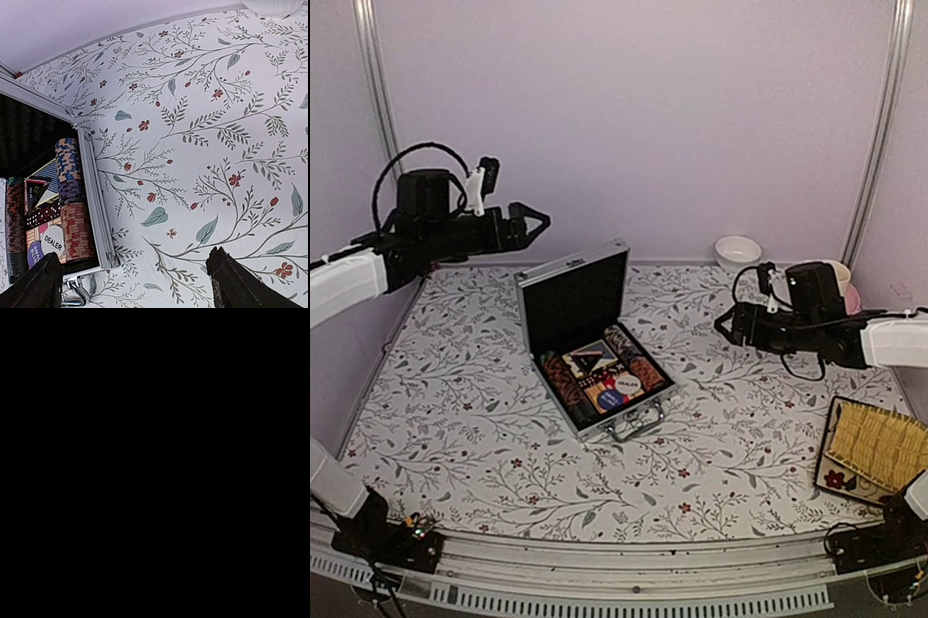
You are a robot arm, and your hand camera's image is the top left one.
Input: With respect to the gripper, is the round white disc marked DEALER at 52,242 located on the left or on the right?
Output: left
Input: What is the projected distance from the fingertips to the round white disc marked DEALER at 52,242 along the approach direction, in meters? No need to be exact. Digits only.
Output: 0.12
